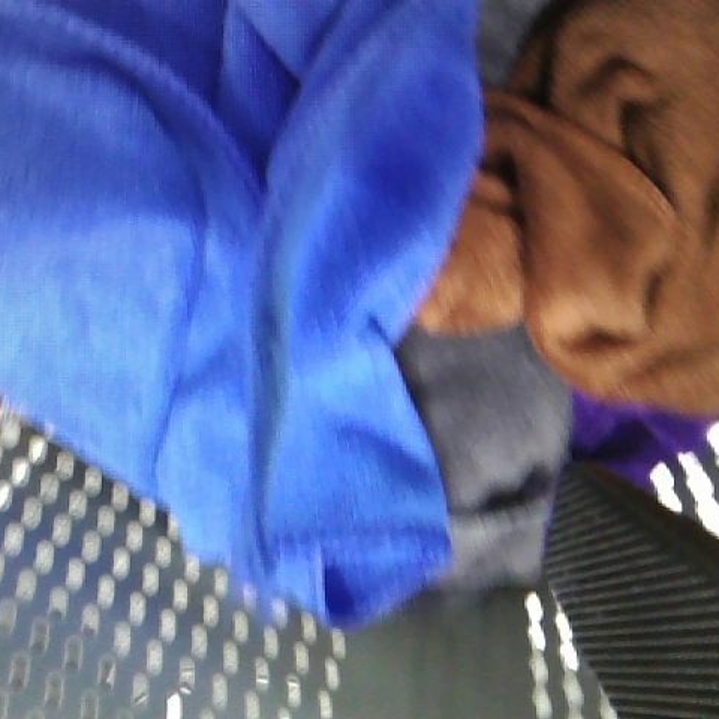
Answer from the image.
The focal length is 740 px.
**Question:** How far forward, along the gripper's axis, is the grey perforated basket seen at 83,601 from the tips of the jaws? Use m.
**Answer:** approx. 0.071 m

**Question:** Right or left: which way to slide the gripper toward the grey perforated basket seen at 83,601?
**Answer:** left

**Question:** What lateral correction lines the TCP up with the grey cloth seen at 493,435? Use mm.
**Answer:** right by 63 mm

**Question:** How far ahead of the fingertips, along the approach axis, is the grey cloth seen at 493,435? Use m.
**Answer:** approx. 0.070 m

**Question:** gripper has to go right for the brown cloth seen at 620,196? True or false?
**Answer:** true

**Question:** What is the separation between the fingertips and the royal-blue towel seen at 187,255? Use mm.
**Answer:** approx. 79 mm

